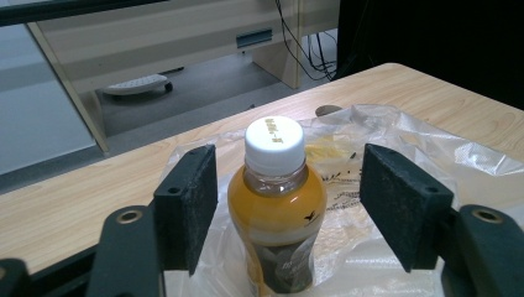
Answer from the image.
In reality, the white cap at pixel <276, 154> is 2.7 cm wide.
